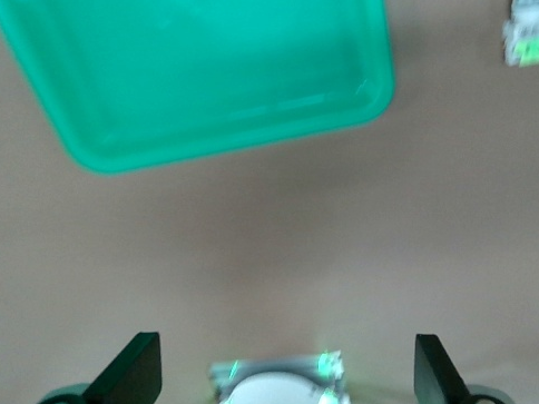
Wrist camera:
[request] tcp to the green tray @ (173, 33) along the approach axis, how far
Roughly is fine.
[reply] ~252mm.
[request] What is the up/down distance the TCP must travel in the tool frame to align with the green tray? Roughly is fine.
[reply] 177mm up.
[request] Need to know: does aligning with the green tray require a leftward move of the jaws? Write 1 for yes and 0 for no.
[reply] 1
